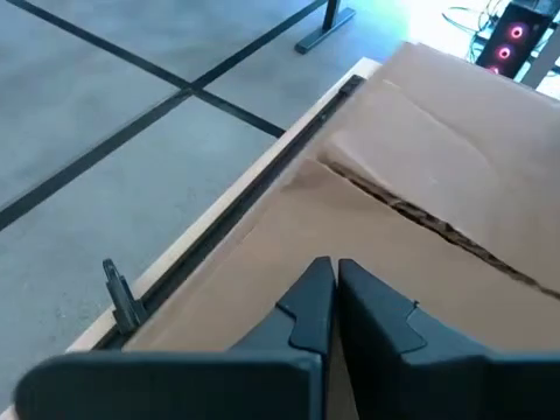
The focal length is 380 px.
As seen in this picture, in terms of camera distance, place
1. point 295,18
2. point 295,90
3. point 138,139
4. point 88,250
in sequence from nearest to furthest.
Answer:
point 88,250 → point 138,139 → point 295,90 → point 295,18

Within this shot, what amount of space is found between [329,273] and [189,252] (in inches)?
12.61

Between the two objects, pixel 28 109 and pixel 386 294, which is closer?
pixel 386 294

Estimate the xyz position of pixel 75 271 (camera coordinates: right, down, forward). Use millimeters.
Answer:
(-615, 185, 1167)

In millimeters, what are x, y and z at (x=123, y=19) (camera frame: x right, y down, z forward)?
(-843, -1029, 2082)

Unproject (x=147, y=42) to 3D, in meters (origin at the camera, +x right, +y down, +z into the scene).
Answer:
(-0.672, -0.854, 1.964)

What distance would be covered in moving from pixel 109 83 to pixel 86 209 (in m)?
0.72

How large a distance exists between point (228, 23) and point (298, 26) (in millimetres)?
409

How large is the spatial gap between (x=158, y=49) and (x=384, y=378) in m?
2.15

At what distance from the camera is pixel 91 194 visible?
4.434 ft

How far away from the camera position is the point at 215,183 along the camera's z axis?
143.2 cm

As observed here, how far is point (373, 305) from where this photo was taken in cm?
7.4

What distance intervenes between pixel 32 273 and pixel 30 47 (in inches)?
49.43

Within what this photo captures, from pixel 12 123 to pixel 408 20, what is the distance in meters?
2.30

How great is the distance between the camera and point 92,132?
153.7 cm

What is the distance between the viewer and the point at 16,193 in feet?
4.35

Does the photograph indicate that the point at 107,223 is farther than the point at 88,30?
No

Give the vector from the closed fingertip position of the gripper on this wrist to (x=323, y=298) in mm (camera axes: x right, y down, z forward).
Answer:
(-7, -2, -32)

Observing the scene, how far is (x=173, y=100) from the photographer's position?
1709mm

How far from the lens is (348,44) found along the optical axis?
85.28 inches

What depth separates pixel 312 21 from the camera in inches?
90.43

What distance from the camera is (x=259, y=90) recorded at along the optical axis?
5.938 ft

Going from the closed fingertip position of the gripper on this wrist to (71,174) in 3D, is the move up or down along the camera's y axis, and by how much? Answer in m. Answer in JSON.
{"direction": "up", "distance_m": 0.148}

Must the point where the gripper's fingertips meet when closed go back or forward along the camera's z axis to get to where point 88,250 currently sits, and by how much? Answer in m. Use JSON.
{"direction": "forward", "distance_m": 1.107}

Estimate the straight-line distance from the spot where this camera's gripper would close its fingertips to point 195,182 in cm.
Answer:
136.3

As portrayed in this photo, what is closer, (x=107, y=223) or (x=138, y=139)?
(x=107, y=223)

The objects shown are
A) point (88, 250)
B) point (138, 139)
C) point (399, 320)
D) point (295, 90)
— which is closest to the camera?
point (399, 320)
